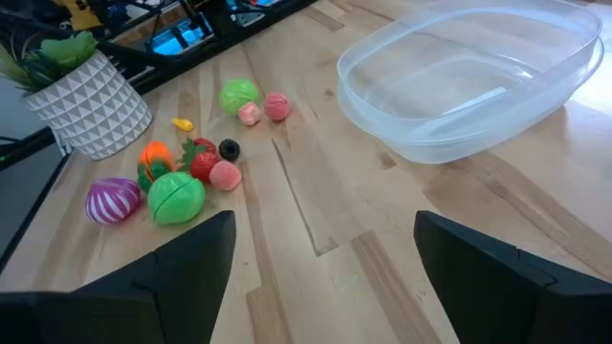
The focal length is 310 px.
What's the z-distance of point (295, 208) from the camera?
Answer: 10.3 inches
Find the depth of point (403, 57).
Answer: 14.5 inches
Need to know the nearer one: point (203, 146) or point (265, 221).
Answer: point (265, 221)
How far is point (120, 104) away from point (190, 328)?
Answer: 20.4 inches
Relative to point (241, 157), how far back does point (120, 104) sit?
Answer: 5.6 inches
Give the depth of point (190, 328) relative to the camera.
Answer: 2.8 inches
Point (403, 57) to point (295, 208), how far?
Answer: 9.1 inches
